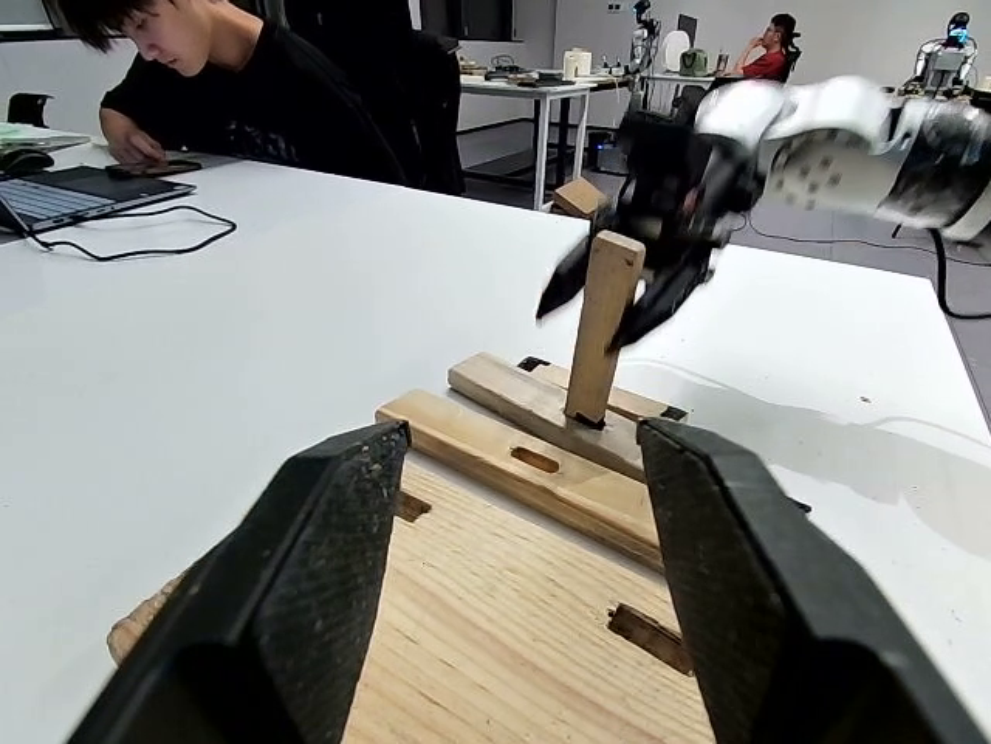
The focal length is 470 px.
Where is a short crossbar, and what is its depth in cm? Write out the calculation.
Location: (603, 326)
Endpoints: (576, 419), (621, 236)
Size in pixels = √((621 − 576)² + (419 − 236)²) = 188 px
Real size ≈ 11.2 cm
Depth = focal length × real size ÷ size in pixels = 470 × 11.2 ÷ 188 = 28.0 cm
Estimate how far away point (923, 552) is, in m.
0.244
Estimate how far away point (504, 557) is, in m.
0.214
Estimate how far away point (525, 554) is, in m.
0.216
